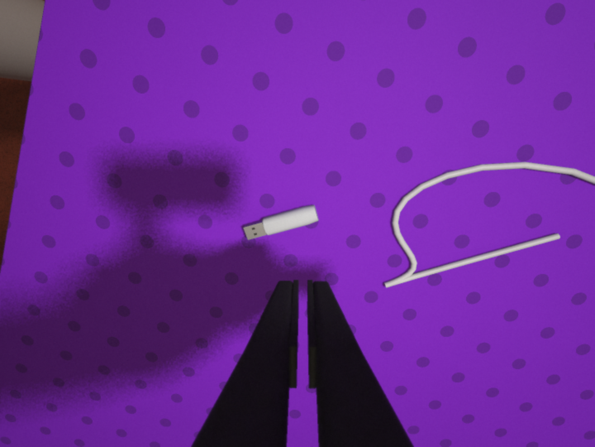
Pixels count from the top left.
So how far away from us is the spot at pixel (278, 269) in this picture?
approx. 7.8 inches

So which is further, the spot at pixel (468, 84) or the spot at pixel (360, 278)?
the spot at pixel (360, 278)

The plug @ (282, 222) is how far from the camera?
approx. 7.0 inches

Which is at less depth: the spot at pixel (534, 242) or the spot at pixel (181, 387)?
the spot at pixel (534, 242)

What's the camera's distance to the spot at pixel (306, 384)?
approx. 9.0 inches

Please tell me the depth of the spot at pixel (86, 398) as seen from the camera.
approx. 9.5 inches

